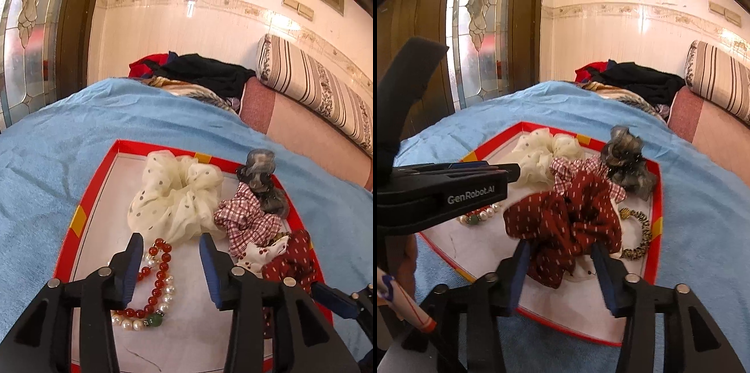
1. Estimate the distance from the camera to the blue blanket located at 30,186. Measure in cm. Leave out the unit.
15.9
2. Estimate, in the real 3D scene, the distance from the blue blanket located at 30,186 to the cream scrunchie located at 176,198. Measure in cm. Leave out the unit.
19.0
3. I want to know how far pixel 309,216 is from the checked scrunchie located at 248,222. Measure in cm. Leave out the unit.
20.7
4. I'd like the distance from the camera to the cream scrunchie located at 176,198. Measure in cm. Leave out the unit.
16.3
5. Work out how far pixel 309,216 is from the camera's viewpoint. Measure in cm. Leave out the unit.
27.0
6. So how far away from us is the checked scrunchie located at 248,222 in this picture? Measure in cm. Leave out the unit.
15.9
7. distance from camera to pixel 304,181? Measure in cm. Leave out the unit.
36.1
